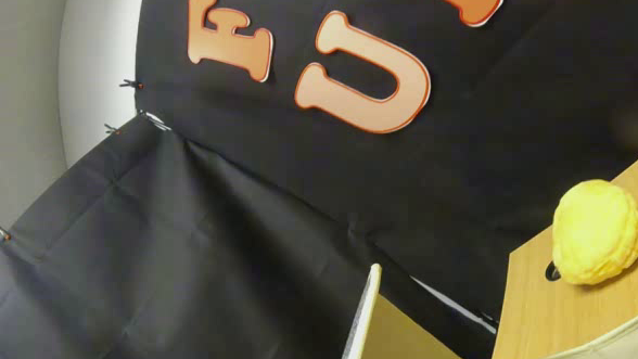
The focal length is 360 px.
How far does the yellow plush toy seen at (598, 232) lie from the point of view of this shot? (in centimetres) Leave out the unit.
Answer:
35.7
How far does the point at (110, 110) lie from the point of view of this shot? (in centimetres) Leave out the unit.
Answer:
149.7
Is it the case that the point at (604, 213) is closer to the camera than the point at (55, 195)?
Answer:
yep
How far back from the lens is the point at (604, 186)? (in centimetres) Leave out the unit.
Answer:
39.8
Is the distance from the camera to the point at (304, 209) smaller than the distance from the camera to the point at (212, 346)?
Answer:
nope
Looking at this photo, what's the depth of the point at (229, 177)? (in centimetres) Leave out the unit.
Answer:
108.1
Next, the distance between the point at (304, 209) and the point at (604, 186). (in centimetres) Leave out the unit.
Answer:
79.4
